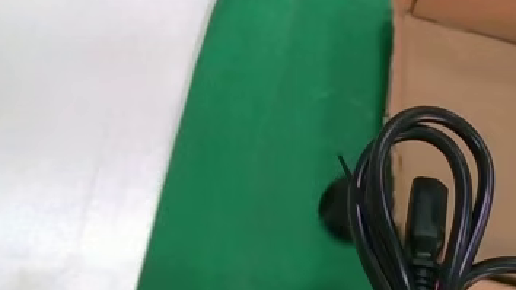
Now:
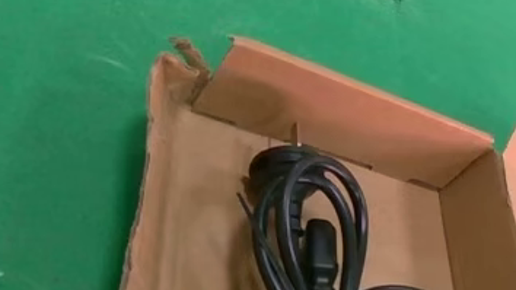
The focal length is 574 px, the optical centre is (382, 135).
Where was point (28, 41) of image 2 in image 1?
out of view
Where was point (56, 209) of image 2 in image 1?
[353, 64]
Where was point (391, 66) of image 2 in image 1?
out of view
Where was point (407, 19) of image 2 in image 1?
out of view
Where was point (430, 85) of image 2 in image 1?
out of view
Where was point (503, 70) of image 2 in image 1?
out of view
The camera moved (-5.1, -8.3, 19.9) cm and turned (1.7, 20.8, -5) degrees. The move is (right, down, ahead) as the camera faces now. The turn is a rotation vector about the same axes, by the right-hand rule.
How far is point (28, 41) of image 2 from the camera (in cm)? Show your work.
Same point in image 1: out of view, so can't triangulate
Estimated depth: about 25.5 cm
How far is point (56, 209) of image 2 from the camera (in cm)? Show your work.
Same point in image 1: (353, 64)
Lens distortion: small
Without the rotation = (353, 64) rotated by (-1.7, -20.8, 5) degrees = (137, 64)
Parallax in y = 64 - 209 = -145 px
Pixels from centre = 64 - 135 = -71 px
Depth = (focal length * move down - pixels from centre * move ahead) / parallax = (574 * (-8.3) - (-71) * 19.9) / (-145) = (-4764.2 - (-1412.9)) / (-145) = -3351.3 / (-145) = 23.1 cm
